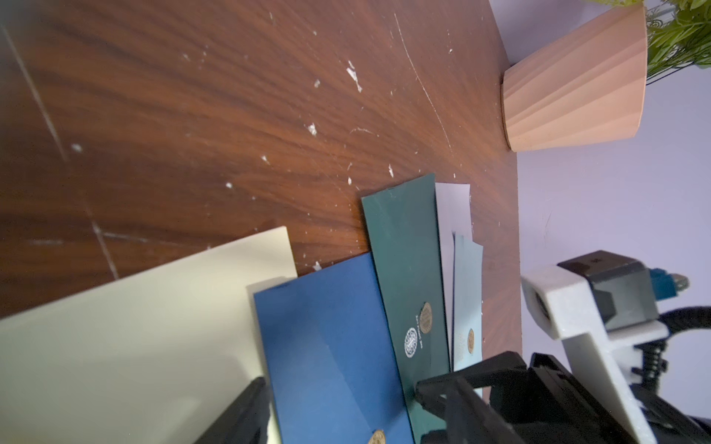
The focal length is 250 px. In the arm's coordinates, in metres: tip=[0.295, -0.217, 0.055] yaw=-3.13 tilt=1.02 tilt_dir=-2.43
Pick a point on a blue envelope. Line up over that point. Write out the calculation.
Blue envelope: pixel (327, 345)
Going straight down, the gripper lands at: (304, 364)
Error right in the image: about 0.015 m
Error up in the image: about 0.005 m
Image right, in the arm's axes = (cos(yaw), sin(yaw)) = (cos(-3.13), sin(-3.13)) = (-1.000, -0.012)
Image up, in the arm's axes = (-sin(yaw), cos(yaw)) = (0.012, -1.000)
Move = error right * image right + error up * image up = 0.015 * (-1.000, -0.012) + 0.005 * (0.012, -1.000) = (-0.015, -0.005) m
Target = tip + move = (0.295, -0.217) + (-0.015, -0.005) = (0.280, -0.222) m
Length of the move = sqrt((-0.015)^2 + (-0.005)^2) = 0.016 m
Lined up before the move (within 0.02 m)? 0.016 < 0.02, so yes
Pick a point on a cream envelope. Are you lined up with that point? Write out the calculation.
Cream envelope: pixel (134, 345)
Going straight down, the gripper lands at: (304, 364)
Error right in the image: about -0.060 m
Error up in the image: about 0.020 m
Image right, in the arm's axes = (cos(yaw), sin(yaw)) = (cos(-3.13), sin(-3.13)) = (-1.000, -0.012)
Image up, in the arm's axes = (-sin(yaw), cos(yaw)) = (0.012, -1.000)
Move = error right * image right + error up * image up = -0.060 * (-1.000, -0.012) + 0.020 * (0.012, -1.000) = (0.060, -0.019) m
Target = tip + move = (0.295, -0.217) + (0.060, -0.019) = (0.355, -0.236) m
Length of the move = sqrt(0.060^2 + (-0.019)^2) = 0.063 m
Lined up (within 0.02 m)? 0.063 >= 0.02, so no
